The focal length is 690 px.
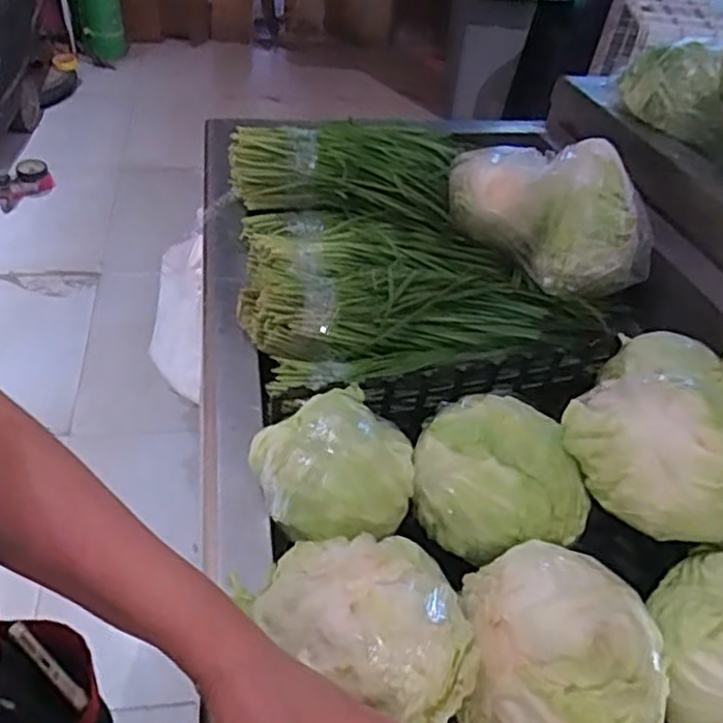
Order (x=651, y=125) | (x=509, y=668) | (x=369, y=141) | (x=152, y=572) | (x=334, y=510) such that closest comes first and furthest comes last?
(x=152, y=572) < (x=509, y=668) < (x=334, y=510) < (x=369, y=141) < (x=651, y=125)

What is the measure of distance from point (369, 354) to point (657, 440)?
0.956ft

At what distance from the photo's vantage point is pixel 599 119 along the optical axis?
104.6cm

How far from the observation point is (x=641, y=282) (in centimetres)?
84.4

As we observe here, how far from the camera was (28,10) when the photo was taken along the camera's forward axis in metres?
2.315

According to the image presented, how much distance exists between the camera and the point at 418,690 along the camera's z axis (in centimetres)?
44.3

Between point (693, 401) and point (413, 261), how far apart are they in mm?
361

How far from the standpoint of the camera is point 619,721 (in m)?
0.463

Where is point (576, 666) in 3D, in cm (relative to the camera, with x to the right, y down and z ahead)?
(13.5, 19.3, 46.2)

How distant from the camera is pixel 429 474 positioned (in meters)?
0.590

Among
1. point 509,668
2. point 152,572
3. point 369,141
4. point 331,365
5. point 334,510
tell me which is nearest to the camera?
point 152,572

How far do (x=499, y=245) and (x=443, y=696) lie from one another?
1.782 feet

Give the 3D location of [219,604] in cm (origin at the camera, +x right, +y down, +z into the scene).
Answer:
(-7.8, 13.2, 37.9)

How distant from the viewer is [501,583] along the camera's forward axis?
1.686 feet

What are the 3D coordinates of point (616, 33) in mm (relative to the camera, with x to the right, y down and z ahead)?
(781, -1008, 2121)

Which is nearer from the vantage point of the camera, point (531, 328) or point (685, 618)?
point (685, 618)

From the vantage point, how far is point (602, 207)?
0.835 meters

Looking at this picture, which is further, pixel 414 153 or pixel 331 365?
pixel 414 153

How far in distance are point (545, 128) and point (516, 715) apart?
91.1cm

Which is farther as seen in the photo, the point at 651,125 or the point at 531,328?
the point at 651,125

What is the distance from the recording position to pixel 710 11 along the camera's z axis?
1974 mm

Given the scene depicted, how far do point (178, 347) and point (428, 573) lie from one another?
85.9 centimetres

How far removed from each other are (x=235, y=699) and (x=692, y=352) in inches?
20.44
